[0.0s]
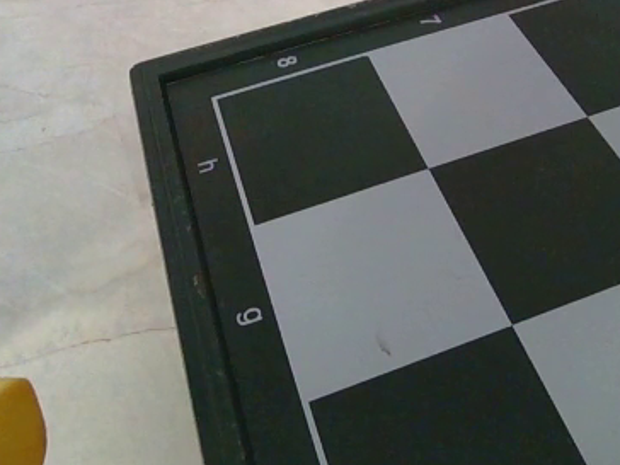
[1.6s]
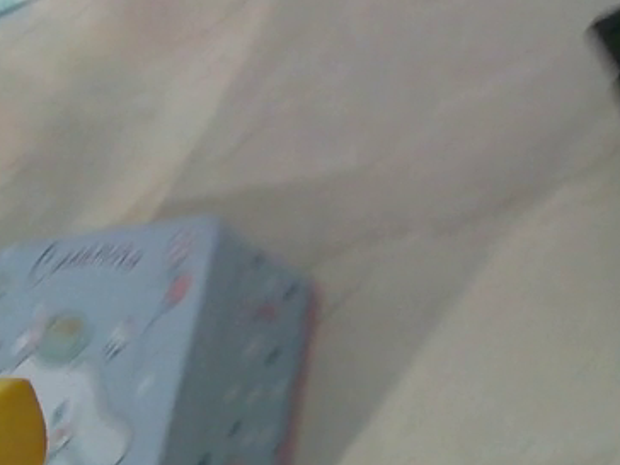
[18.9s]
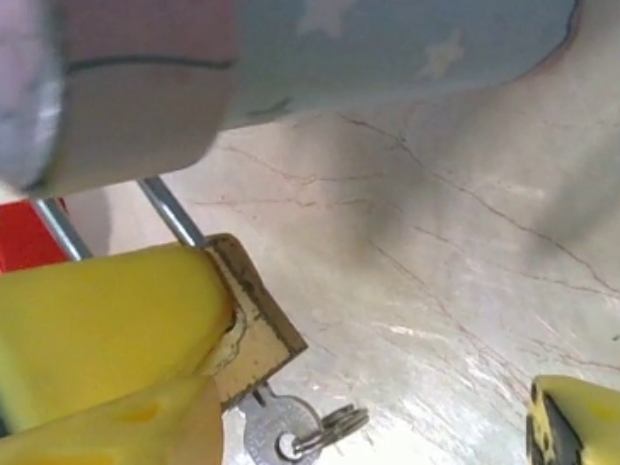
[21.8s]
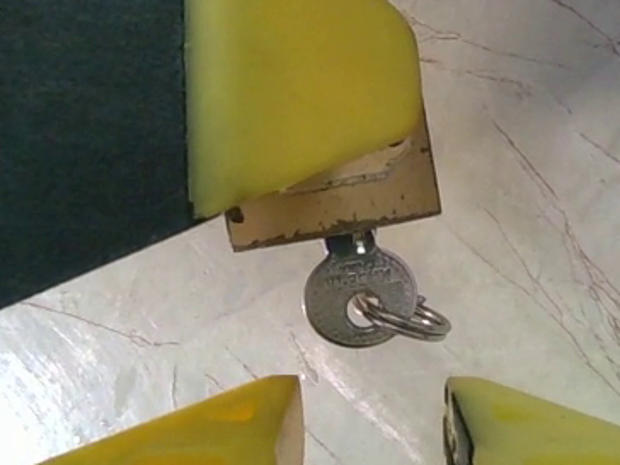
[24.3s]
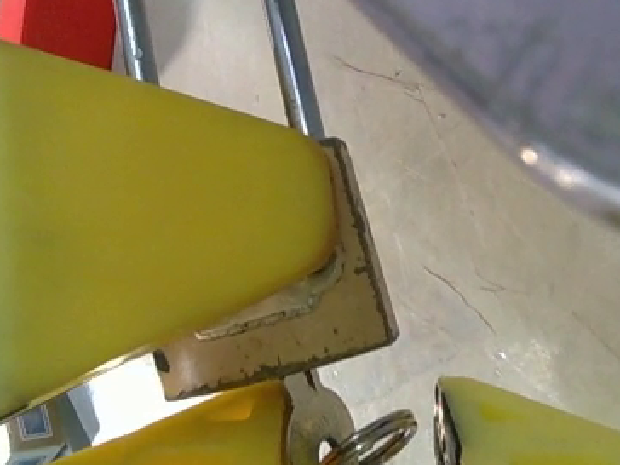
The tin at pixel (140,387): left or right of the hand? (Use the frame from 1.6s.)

Left.

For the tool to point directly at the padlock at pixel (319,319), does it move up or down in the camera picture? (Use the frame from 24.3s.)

Up.

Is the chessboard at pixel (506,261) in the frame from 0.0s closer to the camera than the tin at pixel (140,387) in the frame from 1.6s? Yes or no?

Yes.

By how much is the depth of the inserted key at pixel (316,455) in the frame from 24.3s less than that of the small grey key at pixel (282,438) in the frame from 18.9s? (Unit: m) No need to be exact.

0.04 metres.

